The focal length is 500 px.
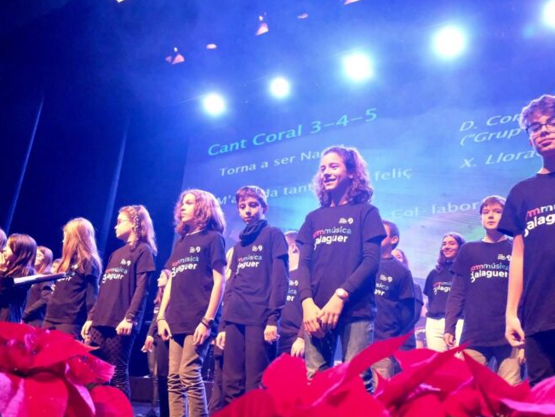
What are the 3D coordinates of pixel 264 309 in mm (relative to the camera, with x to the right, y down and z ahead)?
(-73, 566, 2800)

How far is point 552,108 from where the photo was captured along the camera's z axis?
1.92 meters

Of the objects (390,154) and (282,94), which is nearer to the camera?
(390,154)

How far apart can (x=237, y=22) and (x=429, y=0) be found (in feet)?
7.06

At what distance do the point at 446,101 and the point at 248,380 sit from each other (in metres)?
3.67

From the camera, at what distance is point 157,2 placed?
5516 mm

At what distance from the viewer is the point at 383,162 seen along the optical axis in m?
5.17

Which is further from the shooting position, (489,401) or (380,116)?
(380,116)

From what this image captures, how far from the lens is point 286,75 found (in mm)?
6565

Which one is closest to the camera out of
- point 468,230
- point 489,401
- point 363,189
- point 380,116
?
point 489,401

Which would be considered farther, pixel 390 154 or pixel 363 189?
pixel 390 154

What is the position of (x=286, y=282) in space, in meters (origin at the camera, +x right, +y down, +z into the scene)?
(0.05, 0.42, 2.87)

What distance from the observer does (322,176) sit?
255 centimetres

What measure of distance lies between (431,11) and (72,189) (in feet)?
16.0

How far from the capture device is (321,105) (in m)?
6.09

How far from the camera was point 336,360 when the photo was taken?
472 cm

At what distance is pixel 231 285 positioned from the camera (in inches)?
122

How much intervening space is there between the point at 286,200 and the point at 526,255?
3.86 m

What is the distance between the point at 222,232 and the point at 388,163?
2.48 meters

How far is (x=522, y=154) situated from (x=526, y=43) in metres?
1.29

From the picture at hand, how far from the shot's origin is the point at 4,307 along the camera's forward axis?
3748mm

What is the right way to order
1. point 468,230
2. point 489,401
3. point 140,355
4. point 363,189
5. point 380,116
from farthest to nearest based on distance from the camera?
point 140,355 > point 380,116 > point 468,230 > point 363,189 > point 489,401

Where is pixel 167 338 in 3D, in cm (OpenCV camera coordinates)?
(-63, 74, 287)
